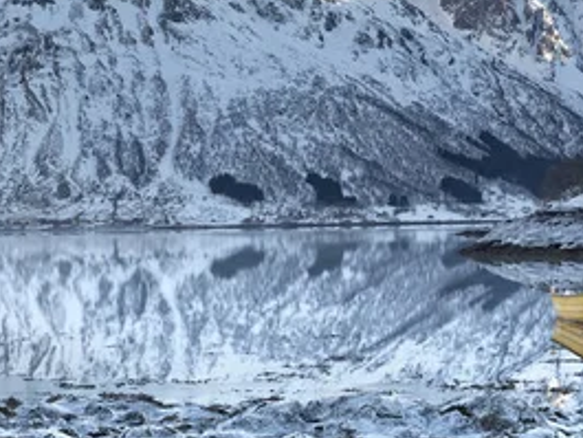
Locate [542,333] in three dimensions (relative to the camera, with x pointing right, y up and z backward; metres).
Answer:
(9.75, -4.46, -40.01)

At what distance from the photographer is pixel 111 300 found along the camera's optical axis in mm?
57729

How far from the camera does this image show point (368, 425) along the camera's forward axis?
20847 mm

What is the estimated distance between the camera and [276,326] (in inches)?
1784

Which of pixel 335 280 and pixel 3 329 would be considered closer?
pixel 3 329

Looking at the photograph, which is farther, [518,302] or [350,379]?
[518,302]

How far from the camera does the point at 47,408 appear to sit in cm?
2457

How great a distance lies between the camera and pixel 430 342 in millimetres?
38839

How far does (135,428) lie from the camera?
2088cm

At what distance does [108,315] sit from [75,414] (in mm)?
27284

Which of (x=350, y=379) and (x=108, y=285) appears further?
(x=108, y=285)

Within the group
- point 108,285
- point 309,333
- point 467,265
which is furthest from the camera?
point 467,265

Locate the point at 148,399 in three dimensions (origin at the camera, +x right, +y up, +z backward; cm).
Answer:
(-383, -484, -2753)

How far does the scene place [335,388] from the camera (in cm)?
2998

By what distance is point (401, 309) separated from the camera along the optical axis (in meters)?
49.9

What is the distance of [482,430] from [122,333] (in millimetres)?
26902

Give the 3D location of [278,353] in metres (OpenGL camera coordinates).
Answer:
(-0.49, -4.96, -37.94)

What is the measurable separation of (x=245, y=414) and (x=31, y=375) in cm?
1425

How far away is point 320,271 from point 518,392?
4820 centimetres

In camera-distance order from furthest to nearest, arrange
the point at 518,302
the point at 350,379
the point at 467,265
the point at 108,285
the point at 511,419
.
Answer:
the point at 467,265, the point at 108,285, the point at 518,302, the point at 350,379, the point at 511,419

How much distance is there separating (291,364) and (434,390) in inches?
287

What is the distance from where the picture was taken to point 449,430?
20289 mm

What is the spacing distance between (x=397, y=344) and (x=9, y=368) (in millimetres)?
14132
